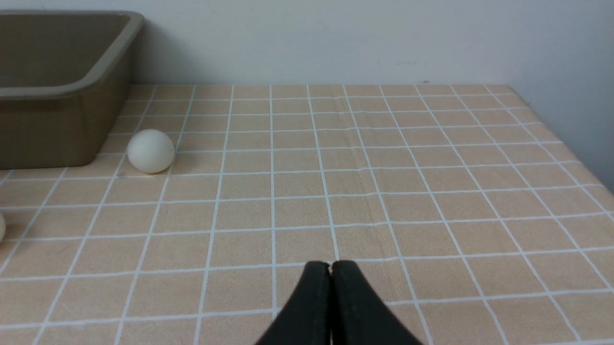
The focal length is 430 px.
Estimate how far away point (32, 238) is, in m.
0.34
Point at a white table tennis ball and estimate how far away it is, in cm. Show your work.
Location: (150, 145)
Endpoints: (151, 129), (151, 173)
Apparent size = 173 − 129 = 44 px
True size ≈ 4.0 cm
Depth = focal length × true size / apparent size = 430 × 4.0 / 44 = 39.1 cm
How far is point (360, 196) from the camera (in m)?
0.39
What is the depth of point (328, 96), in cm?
54.7
